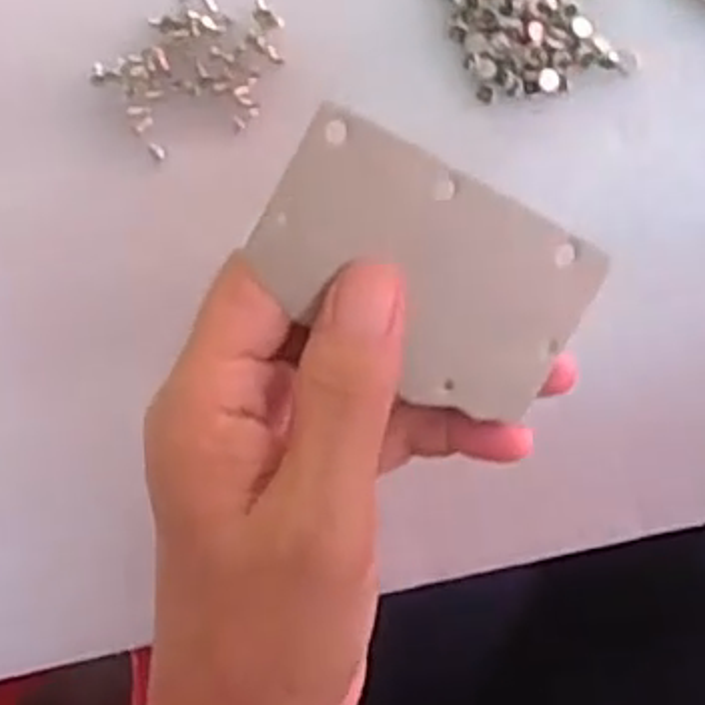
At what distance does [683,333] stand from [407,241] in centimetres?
11.7

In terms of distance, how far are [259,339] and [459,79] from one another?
12.8 centimetres

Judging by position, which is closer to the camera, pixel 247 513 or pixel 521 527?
pixel 247 513

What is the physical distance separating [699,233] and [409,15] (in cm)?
11.3

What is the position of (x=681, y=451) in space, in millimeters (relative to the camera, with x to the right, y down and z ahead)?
(100, 29, 339)

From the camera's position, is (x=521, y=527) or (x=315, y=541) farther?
(x=521, y=527)

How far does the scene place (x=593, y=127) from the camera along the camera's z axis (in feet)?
1.13

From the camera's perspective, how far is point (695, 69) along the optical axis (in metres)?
0.34

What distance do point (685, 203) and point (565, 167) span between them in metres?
0.04

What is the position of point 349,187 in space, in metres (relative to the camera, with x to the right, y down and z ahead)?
(0.000, -0.038, 0.259)

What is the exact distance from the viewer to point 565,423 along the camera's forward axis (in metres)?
0.34

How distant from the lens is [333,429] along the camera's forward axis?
0.25m

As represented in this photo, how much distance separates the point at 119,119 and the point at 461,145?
0.11 metres

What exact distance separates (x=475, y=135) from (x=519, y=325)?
0.09 meters

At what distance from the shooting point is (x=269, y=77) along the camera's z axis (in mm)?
352

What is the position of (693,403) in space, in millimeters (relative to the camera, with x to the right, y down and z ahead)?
(104, 15, 340)

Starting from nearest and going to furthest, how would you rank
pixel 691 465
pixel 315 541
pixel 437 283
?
pixel 315 541
pixel 437 283
pixel 691 465

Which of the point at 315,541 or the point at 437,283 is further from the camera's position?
the point at 437,283

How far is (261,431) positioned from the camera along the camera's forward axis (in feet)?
0.85

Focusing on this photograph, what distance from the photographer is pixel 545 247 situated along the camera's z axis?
275 millimetres

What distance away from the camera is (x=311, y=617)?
24.7cm

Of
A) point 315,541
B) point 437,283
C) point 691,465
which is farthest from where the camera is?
point 691,465

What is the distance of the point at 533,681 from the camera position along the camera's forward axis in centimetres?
48.0
